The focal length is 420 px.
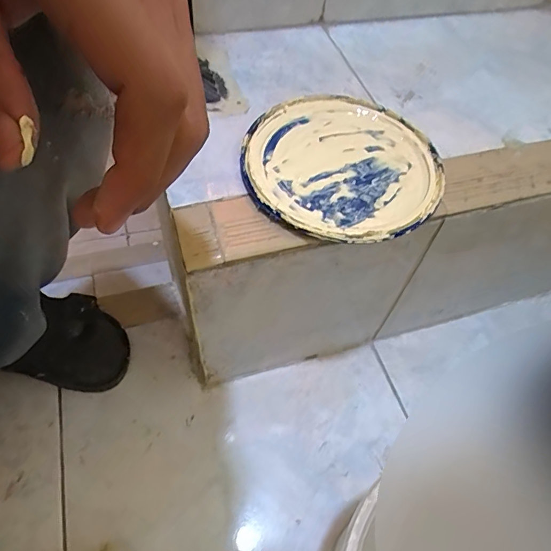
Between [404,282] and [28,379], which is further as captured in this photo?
[28,379]

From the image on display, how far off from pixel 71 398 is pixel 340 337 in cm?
34.1

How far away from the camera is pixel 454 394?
55.2 centimetres

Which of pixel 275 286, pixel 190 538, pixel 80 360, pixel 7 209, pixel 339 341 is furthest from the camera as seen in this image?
pixel 339 341

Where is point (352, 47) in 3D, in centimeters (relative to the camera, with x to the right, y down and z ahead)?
(8.9, -26.6, 48.9)

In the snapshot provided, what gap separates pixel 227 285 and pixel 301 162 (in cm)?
13.0

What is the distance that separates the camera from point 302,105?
414mm

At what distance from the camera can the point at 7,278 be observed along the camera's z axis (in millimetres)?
250

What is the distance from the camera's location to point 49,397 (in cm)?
50.7

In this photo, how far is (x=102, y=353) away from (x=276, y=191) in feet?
0.994

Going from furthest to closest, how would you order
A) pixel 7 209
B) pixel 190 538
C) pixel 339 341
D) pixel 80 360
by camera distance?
pixel 339 341 → pixel 80 360 → pixel 190 538 → pixel 7 209

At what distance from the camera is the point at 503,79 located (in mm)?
491

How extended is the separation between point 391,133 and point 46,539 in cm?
53.6

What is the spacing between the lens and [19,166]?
12.7cm

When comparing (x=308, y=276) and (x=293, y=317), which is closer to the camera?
(x=308, y=276)

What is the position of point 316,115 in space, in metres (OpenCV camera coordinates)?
(0.041, -0.158, 0.413)

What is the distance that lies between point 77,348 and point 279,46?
1.396 ft

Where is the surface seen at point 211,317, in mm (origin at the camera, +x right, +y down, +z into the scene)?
(-60, 40, 393)

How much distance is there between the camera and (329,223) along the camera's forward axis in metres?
0.341

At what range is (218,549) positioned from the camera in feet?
1.434

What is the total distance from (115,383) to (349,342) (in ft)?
0.981

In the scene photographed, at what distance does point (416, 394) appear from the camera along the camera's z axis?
54.8 centimetres

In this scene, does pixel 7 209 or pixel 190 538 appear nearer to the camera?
pixel 7 209
